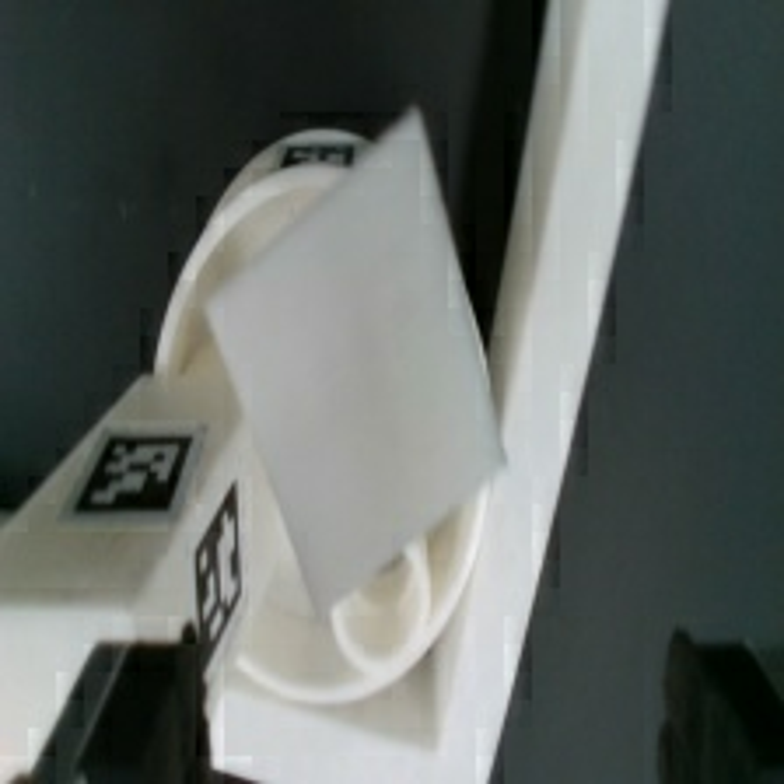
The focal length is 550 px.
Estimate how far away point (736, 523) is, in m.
0.21
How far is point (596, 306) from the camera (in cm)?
15.6
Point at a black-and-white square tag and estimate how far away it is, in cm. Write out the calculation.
Position in the image: (145, 474)
Endpoints: (89, 472), (190, 472)
Apparent size = 190 - 89 = 101 px
Real size ≈ 2.2 cm
Distance from the camera = focal length × real size / apparent size = 550 × 2.2 / 101 = 12.0 cm
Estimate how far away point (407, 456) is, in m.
0.09
